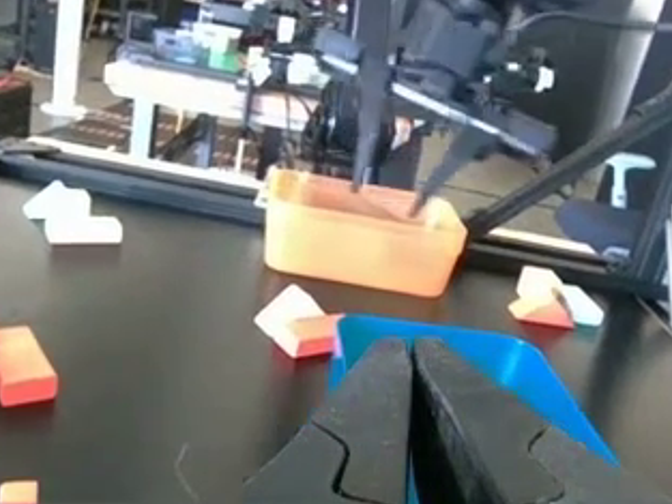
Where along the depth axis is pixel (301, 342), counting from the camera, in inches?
19.3 inches, roughly.

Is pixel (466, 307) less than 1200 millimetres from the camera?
Yes.

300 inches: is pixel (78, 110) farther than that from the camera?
No.

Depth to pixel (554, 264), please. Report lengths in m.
Pixel (554, 264) sits about 0.767 metres away.

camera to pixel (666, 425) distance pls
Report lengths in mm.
The camera is 499 millimetres from pixel (666, 425).

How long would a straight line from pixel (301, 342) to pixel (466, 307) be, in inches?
approx 8.2 inches

